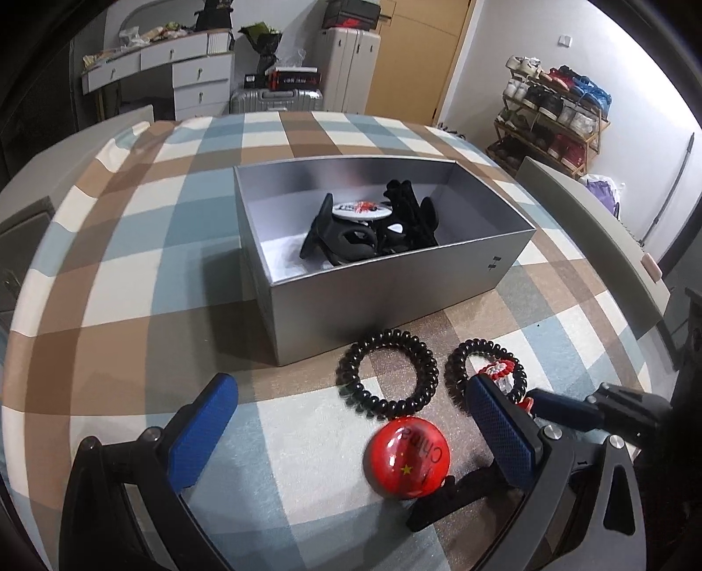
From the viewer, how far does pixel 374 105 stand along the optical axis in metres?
1.806

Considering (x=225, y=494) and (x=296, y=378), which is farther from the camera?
(x=296, y=378)

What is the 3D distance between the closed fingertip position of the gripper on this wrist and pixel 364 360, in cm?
1.7

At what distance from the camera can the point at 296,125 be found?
0.368 meters

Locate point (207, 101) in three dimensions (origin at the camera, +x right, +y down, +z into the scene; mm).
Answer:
(-816, -1121, 1052)

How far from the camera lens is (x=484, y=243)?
0.431 ft

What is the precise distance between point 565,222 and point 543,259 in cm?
23.0

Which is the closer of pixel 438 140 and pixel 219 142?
pixel 219 142

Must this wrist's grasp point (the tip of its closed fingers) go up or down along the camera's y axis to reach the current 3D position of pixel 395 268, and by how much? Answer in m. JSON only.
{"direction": "up", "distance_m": 0.048}

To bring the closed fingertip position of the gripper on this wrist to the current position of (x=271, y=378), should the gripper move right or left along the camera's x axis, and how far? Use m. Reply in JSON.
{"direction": "left", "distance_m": 0.041}

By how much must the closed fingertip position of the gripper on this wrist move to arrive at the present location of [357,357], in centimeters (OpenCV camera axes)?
(0.3, -0.5, 0.9)

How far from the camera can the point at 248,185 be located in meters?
0.144

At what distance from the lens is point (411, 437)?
4.60 inches

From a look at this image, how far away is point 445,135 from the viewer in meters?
0.498

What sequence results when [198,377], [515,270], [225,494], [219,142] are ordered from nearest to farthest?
[225,494] → [198,377] → [515,270] → [219,142]

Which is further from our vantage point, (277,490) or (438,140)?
(438,140)

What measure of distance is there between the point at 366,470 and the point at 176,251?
190 mm

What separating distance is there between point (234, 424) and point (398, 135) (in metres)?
0.485

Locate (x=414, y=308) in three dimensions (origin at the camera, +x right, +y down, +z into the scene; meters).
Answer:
(0.036, 0.004, 0.152)

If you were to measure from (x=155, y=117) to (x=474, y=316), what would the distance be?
1956 millimetres

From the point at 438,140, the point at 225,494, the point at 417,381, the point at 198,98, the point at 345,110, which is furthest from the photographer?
the point at 345,110

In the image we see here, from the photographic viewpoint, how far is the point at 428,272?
0.127 metres

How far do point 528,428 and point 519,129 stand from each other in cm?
178.2

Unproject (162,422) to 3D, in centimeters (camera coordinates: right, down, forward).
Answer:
(-9.5, 6.2, 10.1)

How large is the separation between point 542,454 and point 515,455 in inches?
0.40

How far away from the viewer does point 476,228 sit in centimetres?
20.4

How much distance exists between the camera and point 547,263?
0.836 ft
